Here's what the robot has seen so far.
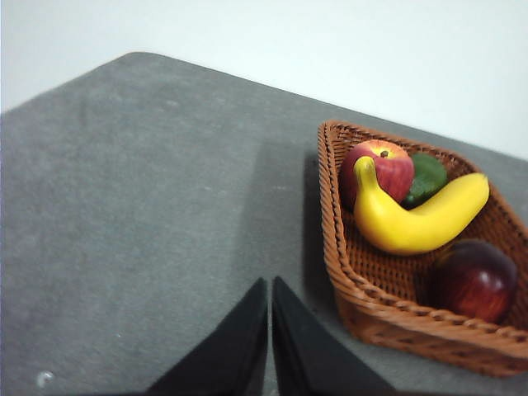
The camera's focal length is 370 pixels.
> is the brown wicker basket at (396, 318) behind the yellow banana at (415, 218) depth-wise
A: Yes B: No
B: No
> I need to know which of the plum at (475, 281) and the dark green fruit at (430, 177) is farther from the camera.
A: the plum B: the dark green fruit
B: the dark green fruit
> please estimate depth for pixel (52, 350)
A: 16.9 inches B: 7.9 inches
B: 7.9 inches
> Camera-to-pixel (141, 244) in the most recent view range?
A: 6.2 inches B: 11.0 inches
B: 11.0 inches
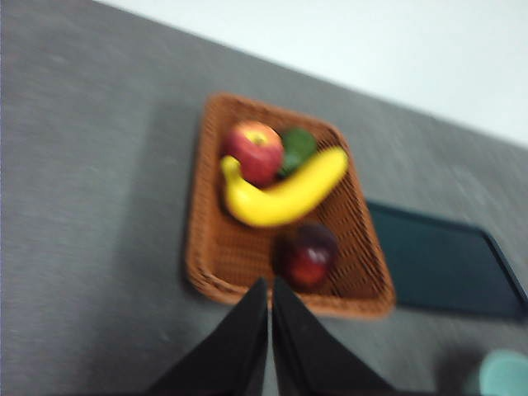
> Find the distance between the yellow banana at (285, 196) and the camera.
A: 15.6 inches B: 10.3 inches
A: 15.6 inches
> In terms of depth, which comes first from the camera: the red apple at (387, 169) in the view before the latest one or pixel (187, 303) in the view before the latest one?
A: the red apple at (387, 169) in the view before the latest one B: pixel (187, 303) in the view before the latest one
B: pixel (187, 303) in the view before the latest one
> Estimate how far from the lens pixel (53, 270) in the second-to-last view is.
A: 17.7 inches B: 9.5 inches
B: 9.5 inches
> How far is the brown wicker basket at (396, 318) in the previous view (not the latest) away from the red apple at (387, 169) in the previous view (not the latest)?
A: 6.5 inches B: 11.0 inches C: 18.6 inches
A: 6.5 inches
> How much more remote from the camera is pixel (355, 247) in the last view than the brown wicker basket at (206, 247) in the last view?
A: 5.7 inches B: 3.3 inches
B: 3.3 inches
